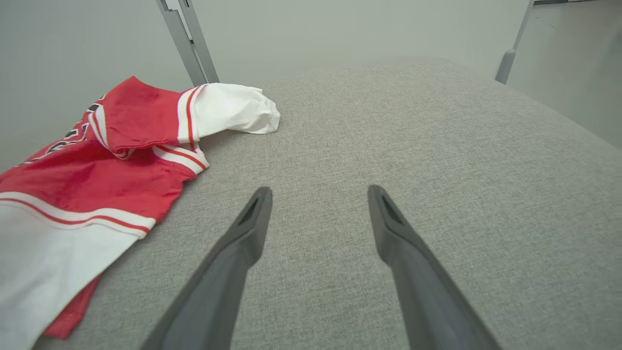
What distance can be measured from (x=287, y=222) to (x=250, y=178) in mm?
61

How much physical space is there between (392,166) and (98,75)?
32.67 inches

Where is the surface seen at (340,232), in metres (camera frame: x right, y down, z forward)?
(0.022, 0.042, 0.176)

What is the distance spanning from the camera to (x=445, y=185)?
198mm

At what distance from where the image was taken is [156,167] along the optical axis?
219 mm

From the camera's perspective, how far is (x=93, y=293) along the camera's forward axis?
0.16 meters

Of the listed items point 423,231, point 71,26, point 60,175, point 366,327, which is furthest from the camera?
point 71,26

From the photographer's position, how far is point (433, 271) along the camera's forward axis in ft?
0.21

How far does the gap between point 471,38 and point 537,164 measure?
74.6 cm

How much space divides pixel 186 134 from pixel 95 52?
0.65 meters

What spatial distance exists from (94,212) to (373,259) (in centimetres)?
22.3

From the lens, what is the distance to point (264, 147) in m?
0.25

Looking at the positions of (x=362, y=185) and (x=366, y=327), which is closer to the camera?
(x=366, y=327)

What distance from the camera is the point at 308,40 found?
2.212ft

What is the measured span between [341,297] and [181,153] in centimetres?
18.7

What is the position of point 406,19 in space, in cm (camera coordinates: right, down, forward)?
(27.6, -44.8, 67.7)

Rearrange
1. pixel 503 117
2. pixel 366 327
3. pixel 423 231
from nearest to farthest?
pixel 366 327
pixel 423 231
pixel 503 117

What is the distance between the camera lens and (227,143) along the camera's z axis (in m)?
0.26

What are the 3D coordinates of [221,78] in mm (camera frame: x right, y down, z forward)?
(-264, -287, 705)

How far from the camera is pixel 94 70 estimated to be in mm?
629

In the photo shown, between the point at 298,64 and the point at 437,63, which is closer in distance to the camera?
the point at 437,63

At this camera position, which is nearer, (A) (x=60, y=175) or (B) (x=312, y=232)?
(B) (x=312, y=232)

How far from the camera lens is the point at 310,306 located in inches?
5.80
